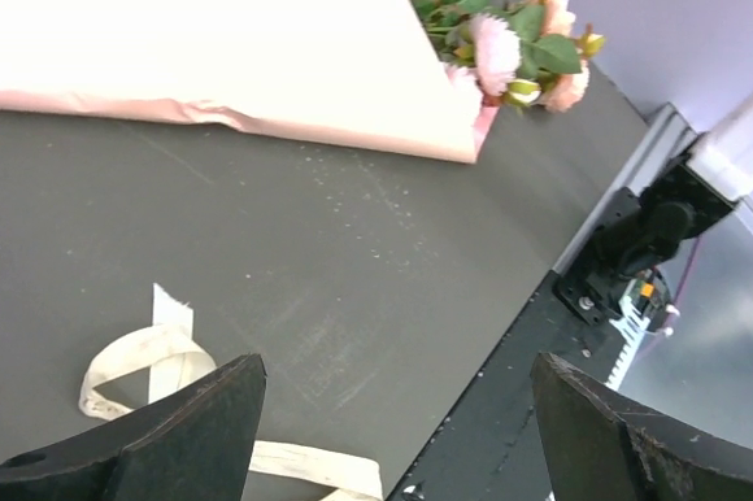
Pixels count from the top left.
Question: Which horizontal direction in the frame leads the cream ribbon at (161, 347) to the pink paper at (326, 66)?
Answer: right

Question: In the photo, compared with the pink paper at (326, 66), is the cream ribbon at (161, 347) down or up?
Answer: down

